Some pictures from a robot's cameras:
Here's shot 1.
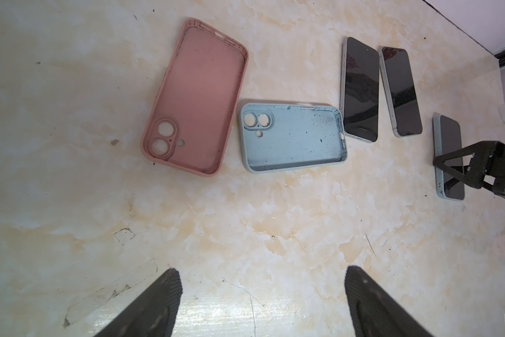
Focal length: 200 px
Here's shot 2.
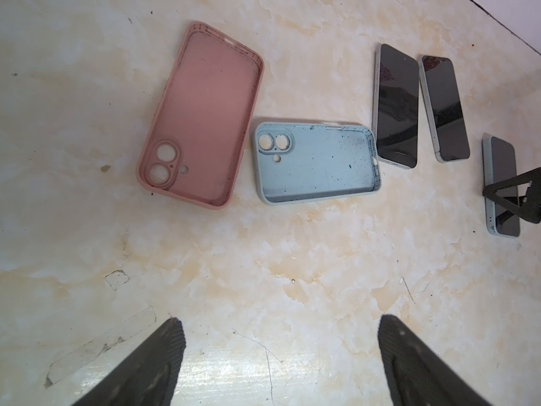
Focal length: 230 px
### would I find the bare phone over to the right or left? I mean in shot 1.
right

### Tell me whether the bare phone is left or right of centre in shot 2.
right

